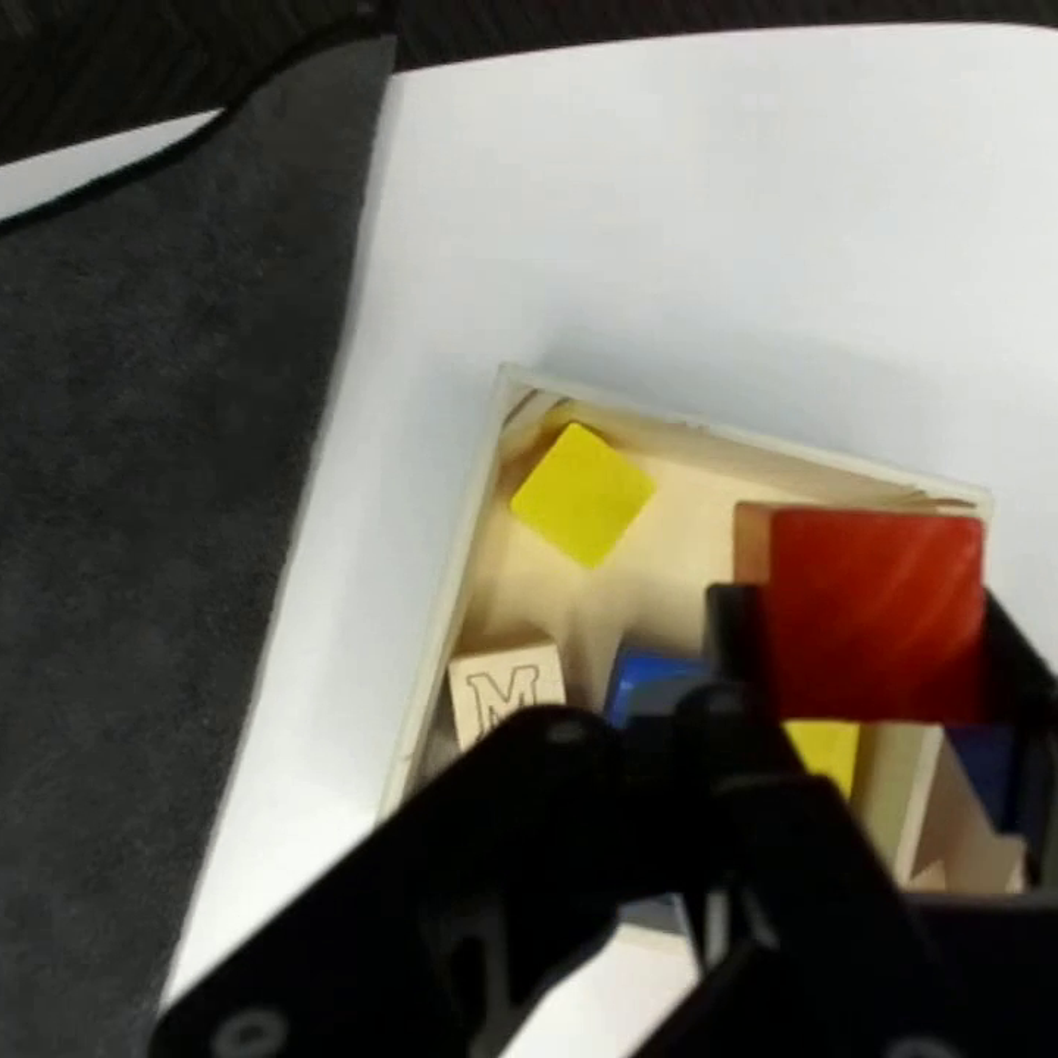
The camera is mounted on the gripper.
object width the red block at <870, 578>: 3.1 cm
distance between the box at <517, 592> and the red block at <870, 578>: 18.6 cm
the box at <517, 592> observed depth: 32.3 cm
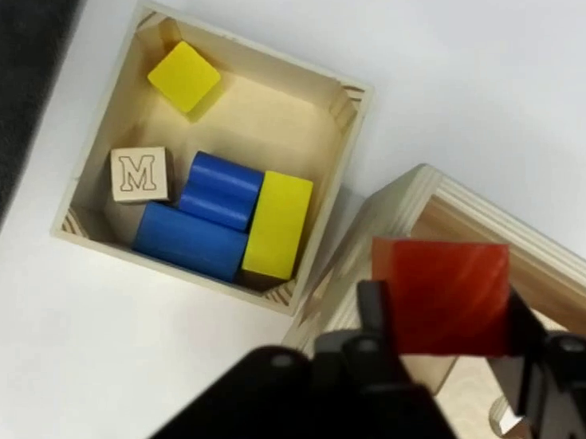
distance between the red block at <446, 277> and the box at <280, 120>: 24.5 cm
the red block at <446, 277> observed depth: 15.1 cm
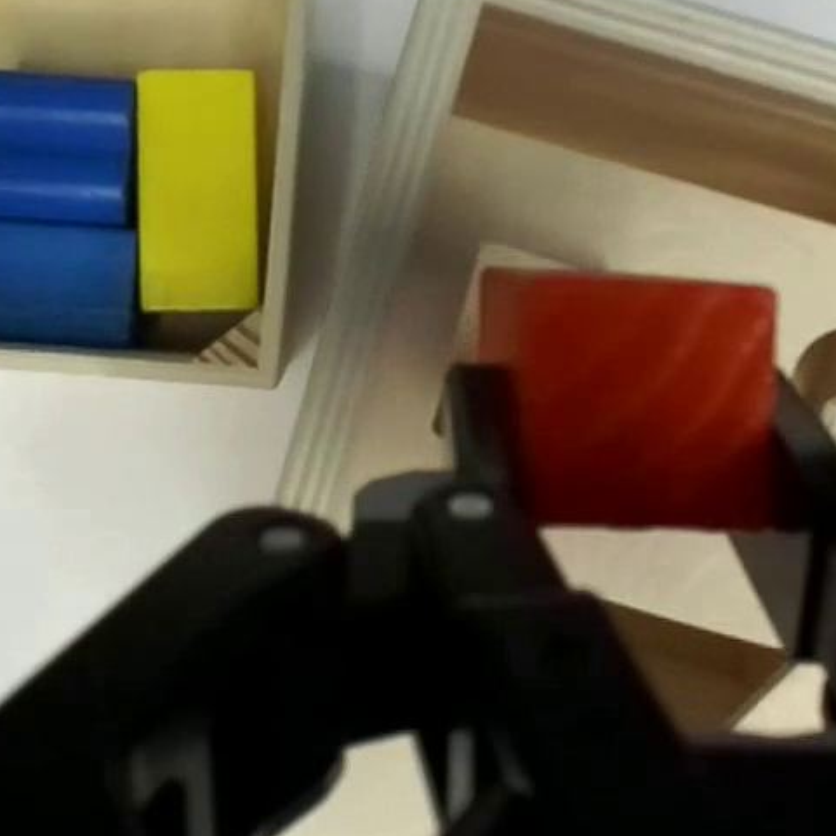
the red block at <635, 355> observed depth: 15.2 cm
